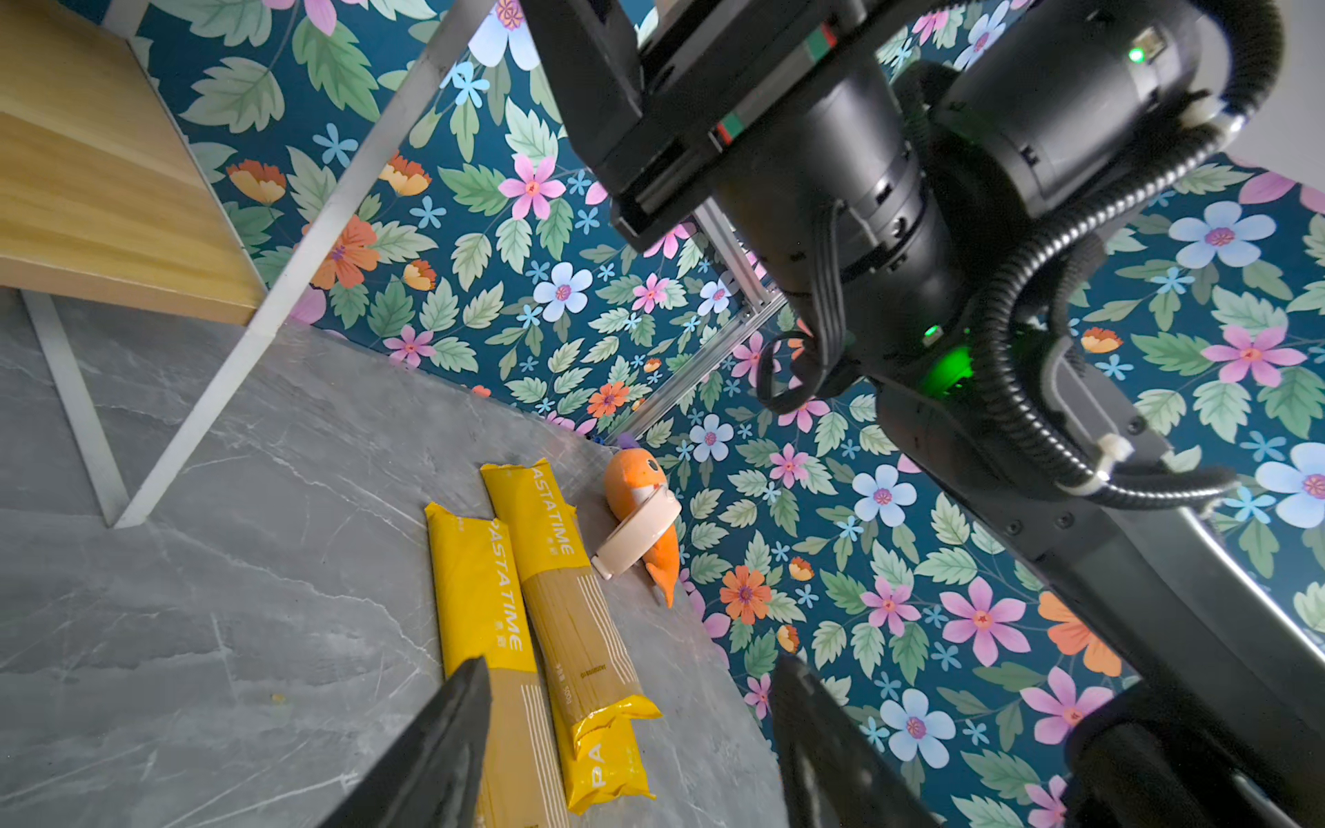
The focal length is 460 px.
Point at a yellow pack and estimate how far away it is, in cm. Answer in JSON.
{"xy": [591, 671], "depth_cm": 40.7}
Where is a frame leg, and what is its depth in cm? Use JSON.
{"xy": [103, 472], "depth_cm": 26.4}
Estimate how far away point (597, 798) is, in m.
0.370
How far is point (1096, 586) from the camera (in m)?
0.174
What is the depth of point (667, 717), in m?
0.527
